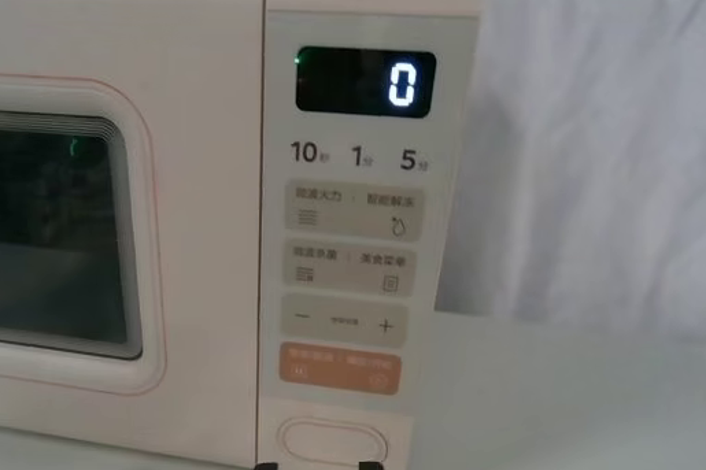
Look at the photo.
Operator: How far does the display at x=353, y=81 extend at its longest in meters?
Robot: 0.052
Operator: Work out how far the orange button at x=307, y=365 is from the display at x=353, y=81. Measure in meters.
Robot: 0.131
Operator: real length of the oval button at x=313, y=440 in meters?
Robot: 0.058
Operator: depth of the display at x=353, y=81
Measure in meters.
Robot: 0.208
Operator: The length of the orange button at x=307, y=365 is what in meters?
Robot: 0.059
